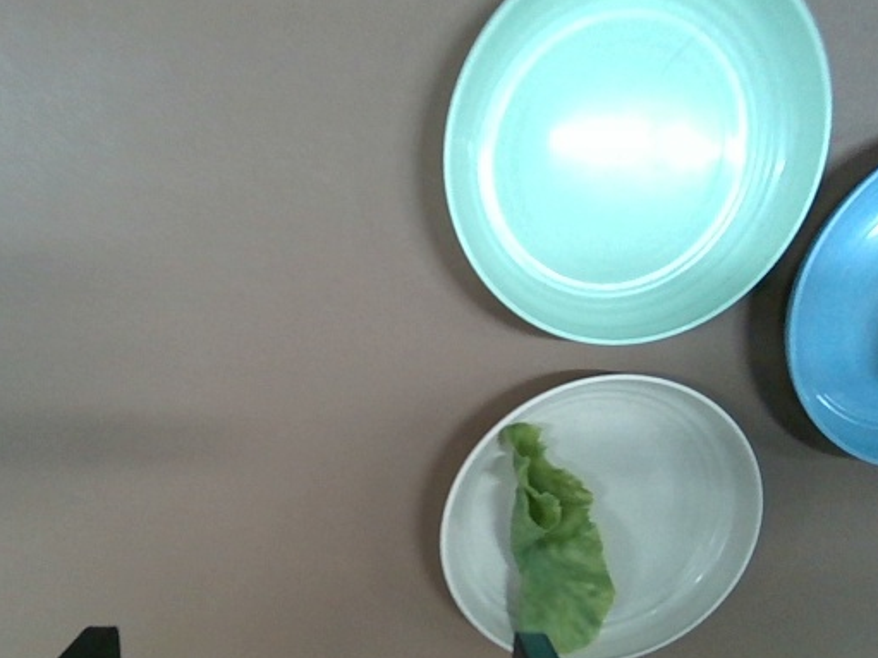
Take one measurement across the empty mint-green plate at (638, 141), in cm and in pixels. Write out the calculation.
Actual span ≈ 19.8 cm
Edge pixels: (444, 169), (825, 169)
Apparent span = 825 − 444 = 381 px
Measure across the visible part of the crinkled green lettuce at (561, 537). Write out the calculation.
Actual span ≈ 5.5 cm
Edge pixels: (508, 541), (601, 535)
Apparent span = √((601 − 508)² + (541 − 535)²) = 93 px
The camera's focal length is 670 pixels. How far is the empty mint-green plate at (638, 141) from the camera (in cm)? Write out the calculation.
Depth = focal length × actual span ÷ apparent span = 670 × 19.8 ÷ 381 = 34.8 cm
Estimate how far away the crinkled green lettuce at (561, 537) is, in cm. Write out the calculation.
Depth = focal length × actual span ÷ apparent span = 670 × 5.5 ÷ 93 = 39.6 cm
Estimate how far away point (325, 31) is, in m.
0.34
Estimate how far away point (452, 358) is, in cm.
39.5
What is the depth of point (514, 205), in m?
0.36
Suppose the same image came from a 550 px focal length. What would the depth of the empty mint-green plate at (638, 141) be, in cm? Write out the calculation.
Depth = focal length × actual span ÷ apparent span = 550 × 19.8 ÷ 381 = 28.6 cm
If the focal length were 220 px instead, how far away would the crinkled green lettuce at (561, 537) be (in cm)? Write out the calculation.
Depth = focal length × actual span ÷ apparent span = 220 × 5.5 ÷ 93 = 13.0 cm
